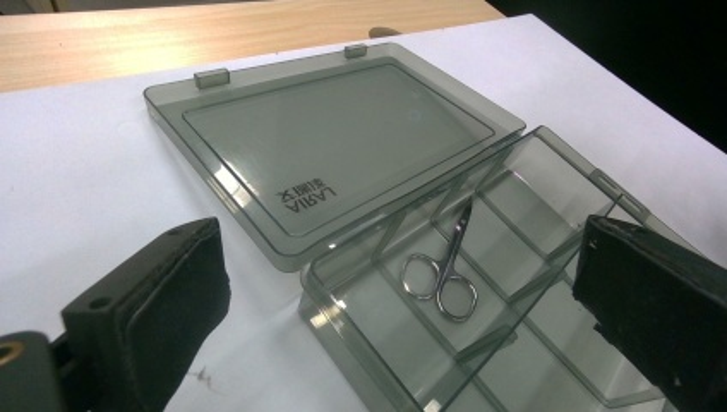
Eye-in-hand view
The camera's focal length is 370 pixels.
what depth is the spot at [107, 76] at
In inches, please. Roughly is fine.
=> about 9 in
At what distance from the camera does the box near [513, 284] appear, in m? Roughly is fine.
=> about 0.21 m
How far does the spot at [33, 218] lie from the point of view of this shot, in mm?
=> about 152 mm
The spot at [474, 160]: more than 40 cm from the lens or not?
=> no
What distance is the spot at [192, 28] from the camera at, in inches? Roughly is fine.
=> about 12 in
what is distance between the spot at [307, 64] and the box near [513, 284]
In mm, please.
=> about 204 mm
